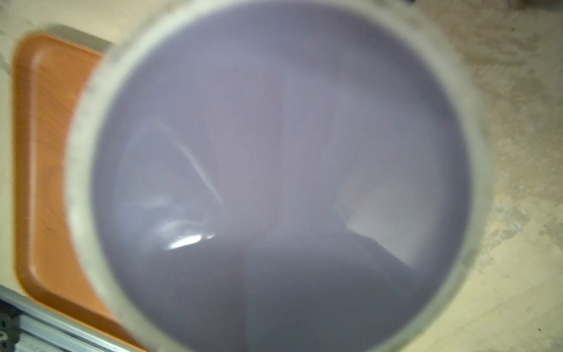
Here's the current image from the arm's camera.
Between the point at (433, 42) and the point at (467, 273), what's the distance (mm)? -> 176 mm
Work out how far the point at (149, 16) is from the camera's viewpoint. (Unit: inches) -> 6.3 in
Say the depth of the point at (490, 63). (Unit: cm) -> 13.8 cm
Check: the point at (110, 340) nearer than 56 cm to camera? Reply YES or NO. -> YES
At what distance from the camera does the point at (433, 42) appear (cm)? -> 13.9 cm
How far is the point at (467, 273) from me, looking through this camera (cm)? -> 16.8 cm
